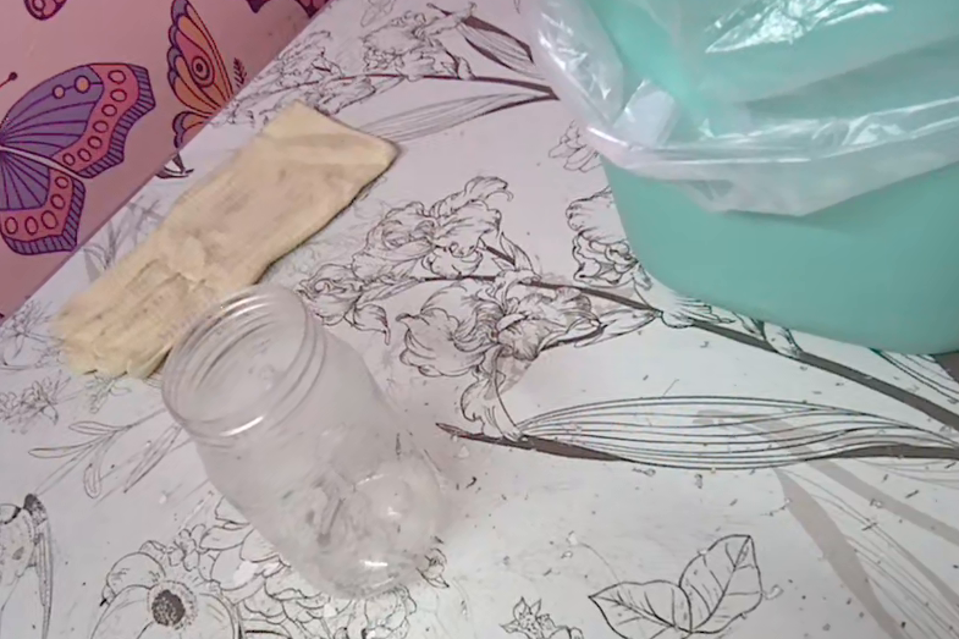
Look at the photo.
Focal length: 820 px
So if the tan cloth at [296, 176] were to go to where the teal bin at [914, 268] is, what's that move in the camera's left/right, up/down and forward/back? Answer in mm. Roughly is fine. right: 274, down: 91, back: 290
For the jar to reach the teal bin at [914, 268], which vertical direction in the image does it need to move? up
The teal bin at [914, 268] stays put; if you carried the jar there, would you move it right or left across the image? right
Which way, closer to the camera or farther from it, must the jar be carried to arrive at the tan cloth at [296, 176]? farther
Is the jar more than 110 mm in width? Answer yes or no. No.
